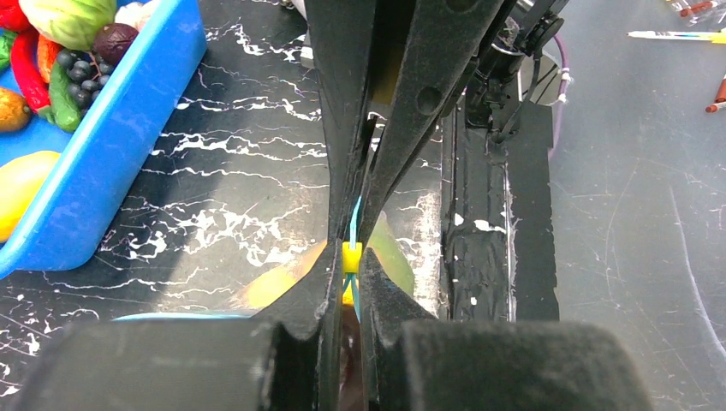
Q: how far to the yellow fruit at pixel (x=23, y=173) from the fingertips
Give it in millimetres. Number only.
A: 412
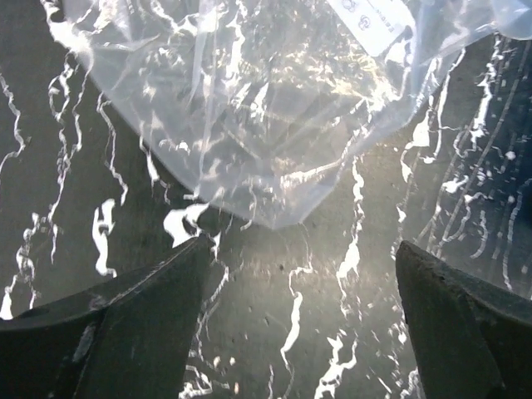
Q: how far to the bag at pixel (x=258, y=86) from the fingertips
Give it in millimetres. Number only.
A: 140
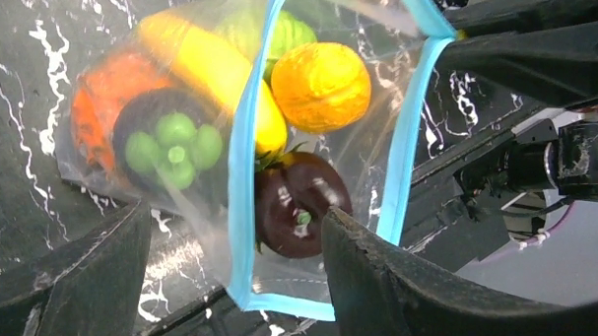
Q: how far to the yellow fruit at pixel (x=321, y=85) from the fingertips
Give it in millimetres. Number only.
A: 122
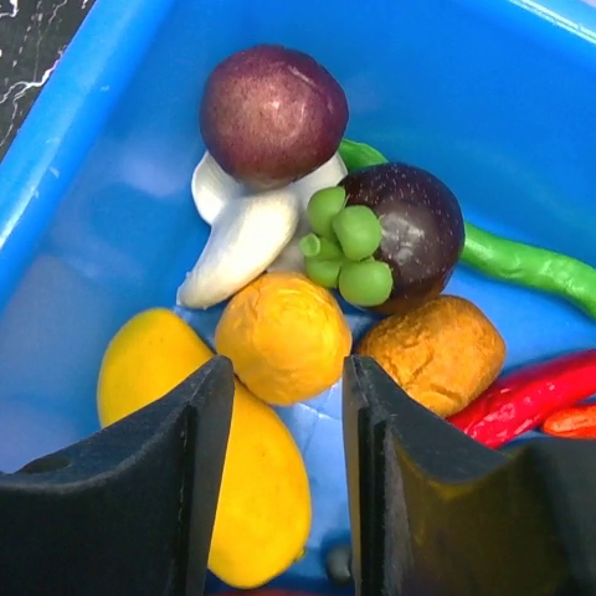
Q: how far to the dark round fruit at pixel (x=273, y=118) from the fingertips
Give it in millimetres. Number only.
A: 92
